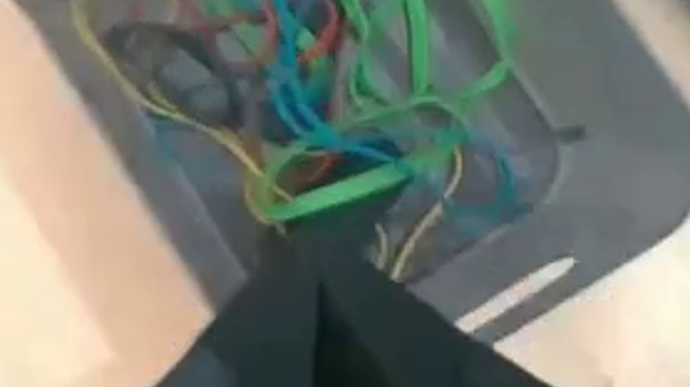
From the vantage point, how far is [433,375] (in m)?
0.070

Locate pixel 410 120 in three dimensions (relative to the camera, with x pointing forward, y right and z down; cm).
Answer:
(28.8, 2.2, -2.6)

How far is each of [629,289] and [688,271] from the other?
0.021m

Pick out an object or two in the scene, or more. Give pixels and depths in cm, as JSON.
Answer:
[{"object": "bin", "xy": [589, 140], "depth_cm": 29.3}]

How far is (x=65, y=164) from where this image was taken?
0.291m

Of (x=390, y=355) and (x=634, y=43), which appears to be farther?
(x=634, y=43)

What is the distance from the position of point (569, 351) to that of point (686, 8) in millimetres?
126

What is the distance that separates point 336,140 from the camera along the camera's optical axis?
0.922ft

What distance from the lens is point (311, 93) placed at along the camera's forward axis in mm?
285

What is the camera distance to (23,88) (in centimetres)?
28.9

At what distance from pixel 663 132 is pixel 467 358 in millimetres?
247

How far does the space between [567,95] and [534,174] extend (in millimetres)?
29

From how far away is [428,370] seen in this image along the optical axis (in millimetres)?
71

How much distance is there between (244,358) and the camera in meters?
0.070

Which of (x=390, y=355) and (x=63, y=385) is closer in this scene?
(x=390, y=355)

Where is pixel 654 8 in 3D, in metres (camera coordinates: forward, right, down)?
(0.298, 0.106, -0.065)

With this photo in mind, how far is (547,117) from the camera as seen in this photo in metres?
0.293
